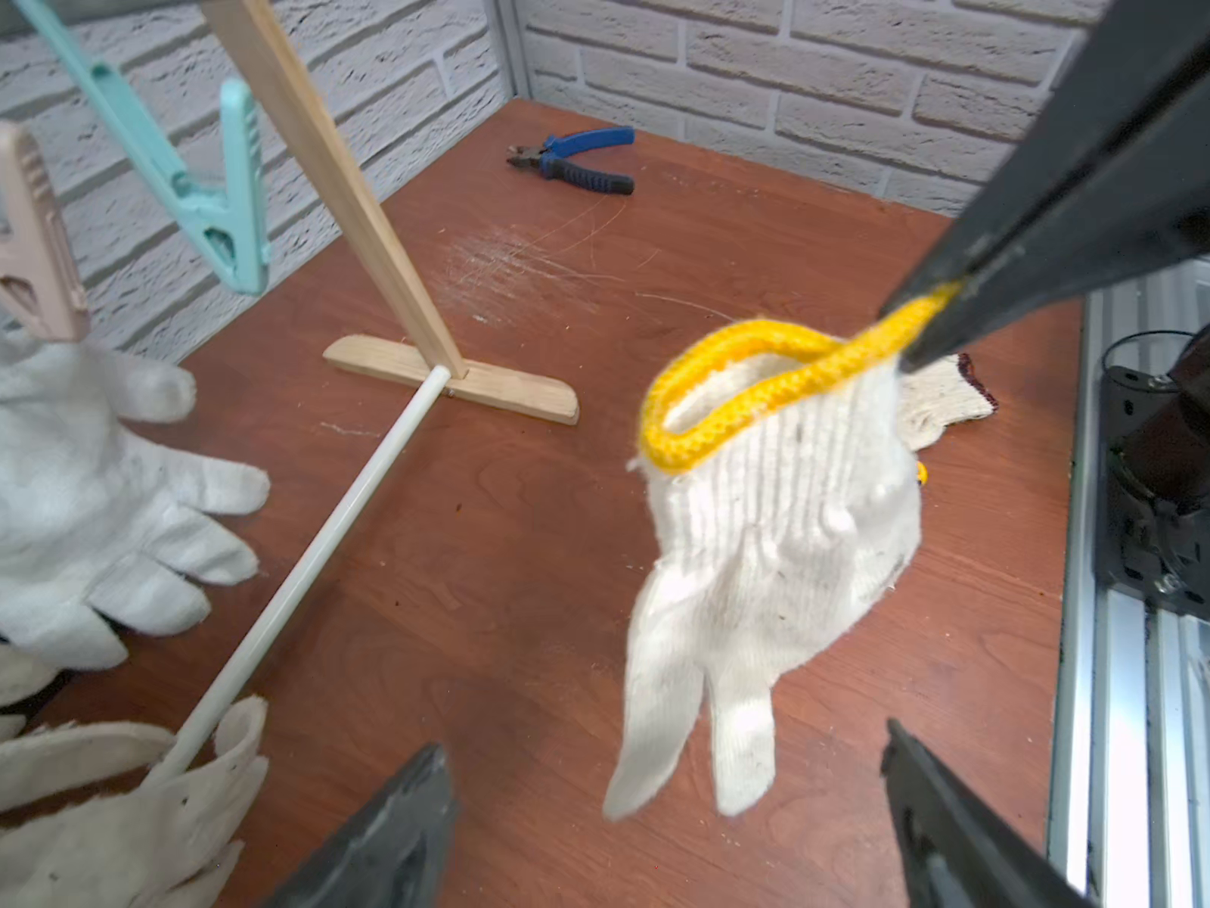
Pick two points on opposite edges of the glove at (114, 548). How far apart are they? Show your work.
Physical span: about 15.6 cm
Edges: (114, 352), (114, 665)
Span in the image = 665 - 352 = 313 px
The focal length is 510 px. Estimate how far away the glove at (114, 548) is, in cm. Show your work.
Depth = focal length * physical span / span in the image = 510 * 15.6 / 313 = 25.4 cm
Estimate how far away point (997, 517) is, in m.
0.369
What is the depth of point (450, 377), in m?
0.410
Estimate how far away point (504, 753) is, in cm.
28.9
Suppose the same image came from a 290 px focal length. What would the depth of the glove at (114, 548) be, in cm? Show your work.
Depth = focal length * physical span / span in the image = 290 * 15.6 / 313 = 14.5 cm
